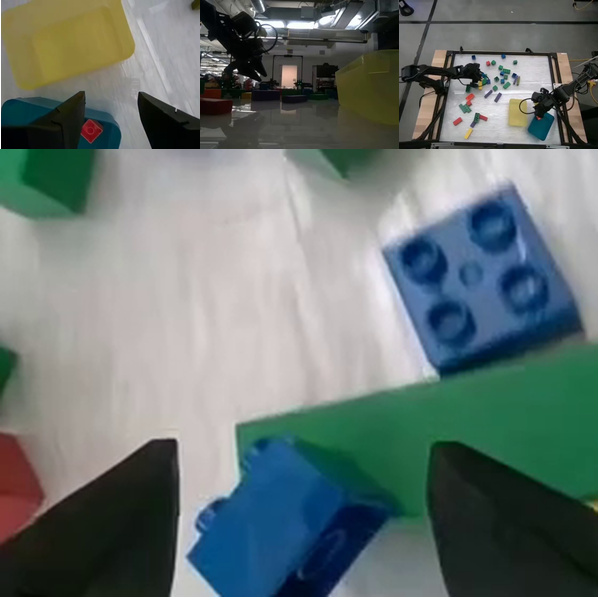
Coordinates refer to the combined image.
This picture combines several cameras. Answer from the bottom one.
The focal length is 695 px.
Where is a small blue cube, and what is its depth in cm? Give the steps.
Pixel: (280, 529)
Opposite edges: (234, 490), (340, 577)
Size in pixels = sqrt((340 - 234)^2 + (577 - 490)^2) = 137 px
True size ≈ 2.9 cm
Distance from the camera = focal length * true size / size in pixels = 695 * 2.9 / 137 = 14.7 cm
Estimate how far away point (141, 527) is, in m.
0.08
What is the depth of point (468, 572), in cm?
9.0
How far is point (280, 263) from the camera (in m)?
0.20
